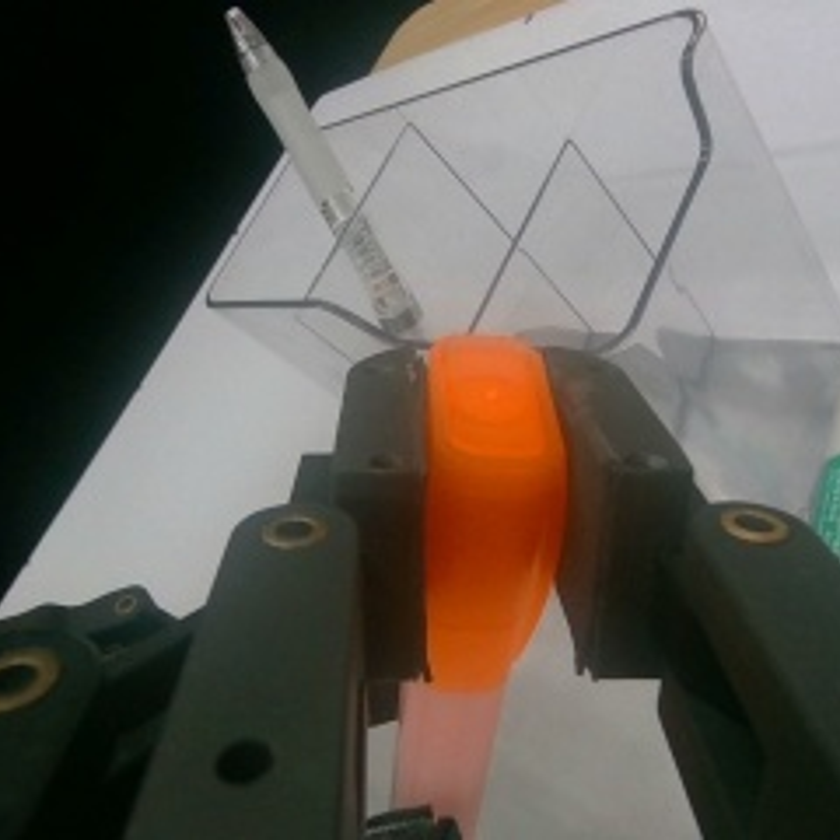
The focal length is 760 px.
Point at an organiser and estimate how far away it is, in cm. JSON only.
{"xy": [579, 211], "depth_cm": 17.3}
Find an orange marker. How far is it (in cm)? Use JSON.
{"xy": [495, 453], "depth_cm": 8.8}
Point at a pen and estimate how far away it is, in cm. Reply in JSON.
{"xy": [271, 78], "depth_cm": 20.4}
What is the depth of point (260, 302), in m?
0.179
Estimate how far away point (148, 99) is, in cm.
108.9
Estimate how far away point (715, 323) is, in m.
0.138
